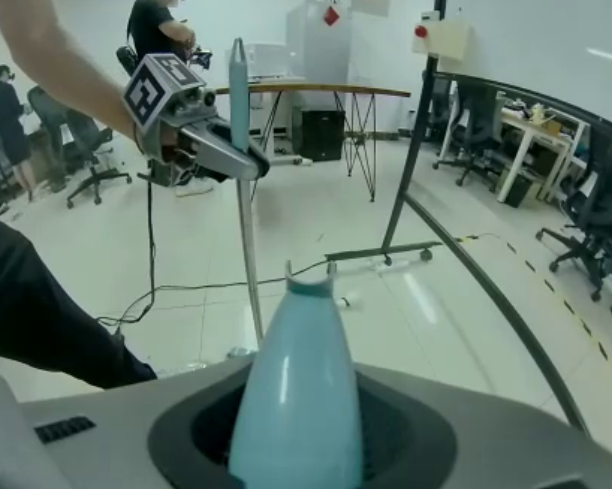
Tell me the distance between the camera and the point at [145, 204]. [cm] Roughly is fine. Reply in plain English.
The camera is 152 cm from the point at [145, 204].
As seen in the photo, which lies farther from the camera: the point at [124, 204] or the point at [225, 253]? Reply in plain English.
The point at [124, 204] is the more distant one.
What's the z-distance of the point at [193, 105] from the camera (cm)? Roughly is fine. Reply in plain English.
Estimated at 23 cm.
